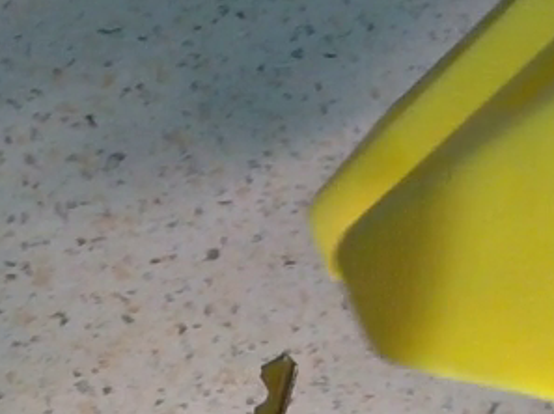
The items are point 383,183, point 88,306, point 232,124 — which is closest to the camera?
point 383,183

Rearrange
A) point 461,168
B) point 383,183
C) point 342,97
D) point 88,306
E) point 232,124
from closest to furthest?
point 461,168 → point 383,183 → point 88,306 → point 232,124 → point 342,97

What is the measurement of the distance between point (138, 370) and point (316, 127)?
0.306 feet

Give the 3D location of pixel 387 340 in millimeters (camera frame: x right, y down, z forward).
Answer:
(12, 14, 78)

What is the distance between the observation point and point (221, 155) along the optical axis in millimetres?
209

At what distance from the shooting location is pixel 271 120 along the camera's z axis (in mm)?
221

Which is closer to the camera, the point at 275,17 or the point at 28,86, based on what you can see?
the point at 28,86

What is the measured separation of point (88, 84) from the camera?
193 millimetres

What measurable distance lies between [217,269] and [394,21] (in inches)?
4.34

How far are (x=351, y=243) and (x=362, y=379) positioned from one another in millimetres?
148

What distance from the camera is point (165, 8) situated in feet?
0.691

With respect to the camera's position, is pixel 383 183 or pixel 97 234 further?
pixel 97 234

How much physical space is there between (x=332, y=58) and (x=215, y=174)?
5.9 centimetres

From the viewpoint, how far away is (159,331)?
0.615 ft

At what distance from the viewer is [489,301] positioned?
68mm

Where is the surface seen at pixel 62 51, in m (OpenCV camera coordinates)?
(-0.056, -0.041, 0.192)

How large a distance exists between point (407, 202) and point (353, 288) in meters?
0.012

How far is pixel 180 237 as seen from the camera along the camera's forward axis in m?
0.197

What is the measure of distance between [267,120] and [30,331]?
0.306ft

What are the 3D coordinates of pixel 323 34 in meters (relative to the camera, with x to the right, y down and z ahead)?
(0.014, -0.053, 0.238)

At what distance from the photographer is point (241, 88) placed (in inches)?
8.58

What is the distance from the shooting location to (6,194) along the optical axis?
175 millimetres

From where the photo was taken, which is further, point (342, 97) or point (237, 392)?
point (342, 97)
